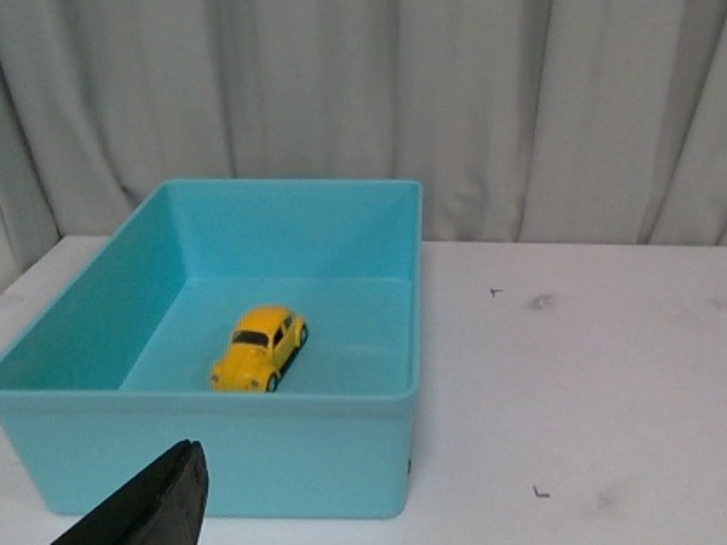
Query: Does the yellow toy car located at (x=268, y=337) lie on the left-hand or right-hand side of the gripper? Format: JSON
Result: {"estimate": "left"}
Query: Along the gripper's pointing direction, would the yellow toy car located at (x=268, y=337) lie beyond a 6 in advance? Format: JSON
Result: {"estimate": true}
